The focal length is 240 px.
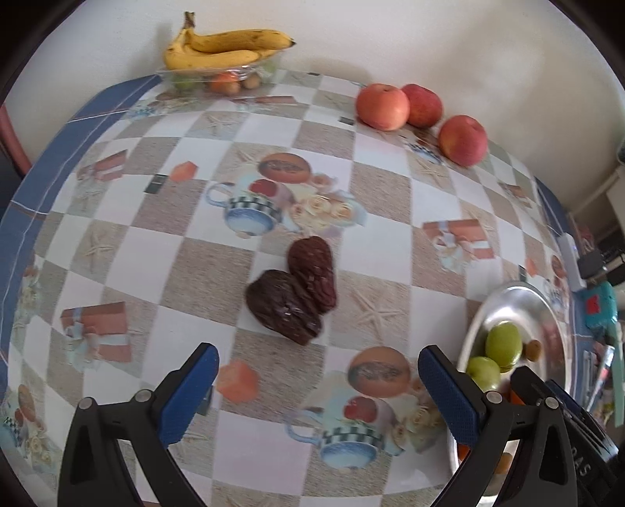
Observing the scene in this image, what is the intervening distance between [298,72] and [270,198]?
307 millimetres

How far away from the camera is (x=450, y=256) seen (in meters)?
0.207

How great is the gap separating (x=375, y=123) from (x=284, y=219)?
0.185 metres

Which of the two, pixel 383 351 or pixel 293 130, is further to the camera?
pixel 293 130

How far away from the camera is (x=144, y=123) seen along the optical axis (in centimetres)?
21.6

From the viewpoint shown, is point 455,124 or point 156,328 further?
point 455,124

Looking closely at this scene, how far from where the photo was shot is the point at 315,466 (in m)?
0.127

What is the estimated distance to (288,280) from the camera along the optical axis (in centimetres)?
14.4

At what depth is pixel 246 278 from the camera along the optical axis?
170mm

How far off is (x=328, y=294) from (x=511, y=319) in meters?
0.209

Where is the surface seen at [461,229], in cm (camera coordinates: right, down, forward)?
(15.5, -4.8, 21.9)

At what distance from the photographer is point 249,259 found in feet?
0.578

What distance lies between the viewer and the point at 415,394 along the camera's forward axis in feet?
0.517

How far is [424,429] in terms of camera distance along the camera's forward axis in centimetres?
14.7

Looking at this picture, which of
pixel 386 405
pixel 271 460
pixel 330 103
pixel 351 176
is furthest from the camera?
pixel 330 103

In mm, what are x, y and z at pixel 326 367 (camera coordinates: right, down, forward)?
(7, 65, 156)
